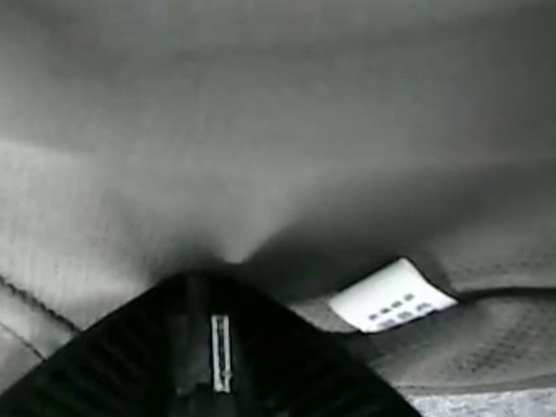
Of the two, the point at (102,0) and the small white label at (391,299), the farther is the small white label at (391,299).
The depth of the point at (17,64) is 4.3 in.
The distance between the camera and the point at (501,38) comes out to 4.4 in.
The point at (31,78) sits 4.4 in from the camera.
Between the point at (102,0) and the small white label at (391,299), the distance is 3.2 in.
